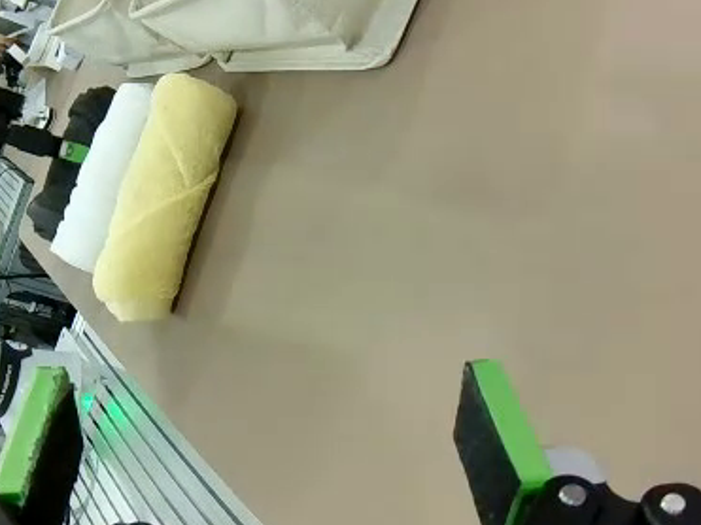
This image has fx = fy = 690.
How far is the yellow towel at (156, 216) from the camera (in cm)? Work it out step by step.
Real size ≈ 22.1 cm
Edge pixels: (122, 320), (201, 82)
Size in the image = sqrt((201 - 122)^2 + (320 - 82)^2) = 251 px
Depth = focal length * real size / size in the image = 690 * 22.1 / 251 = 60.8 cm
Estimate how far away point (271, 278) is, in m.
0.508
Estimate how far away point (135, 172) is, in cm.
60.7
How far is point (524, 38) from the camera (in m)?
0.382
